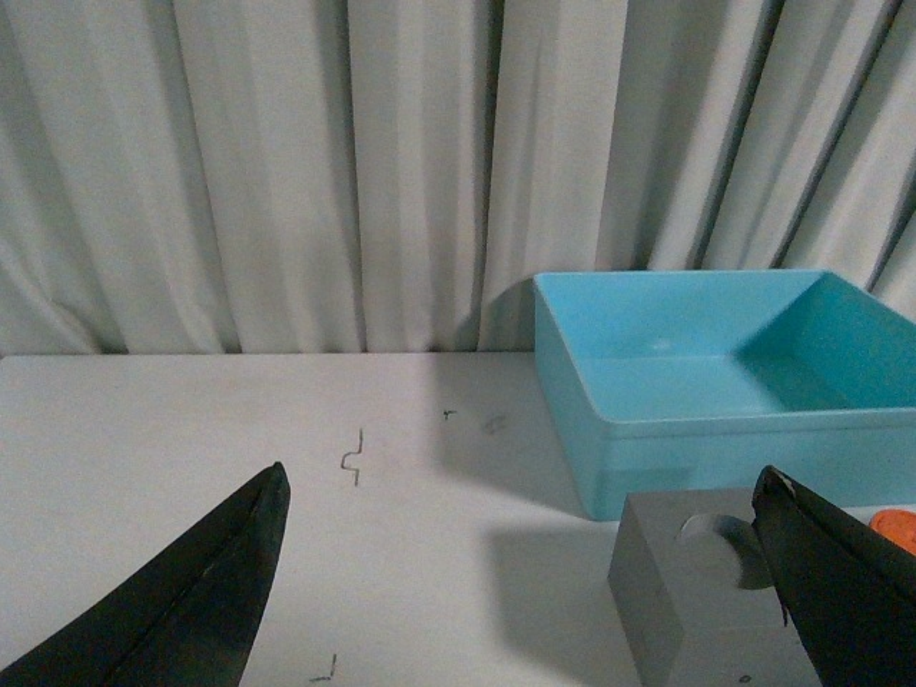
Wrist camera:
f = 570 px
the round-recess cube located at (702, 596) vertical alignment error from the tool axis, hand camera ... 6.9 inches down
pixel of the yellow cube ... no yellow cube visible
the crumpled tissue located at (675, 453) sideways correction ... crumpled tissue not found
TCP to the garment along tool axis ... not in this picture
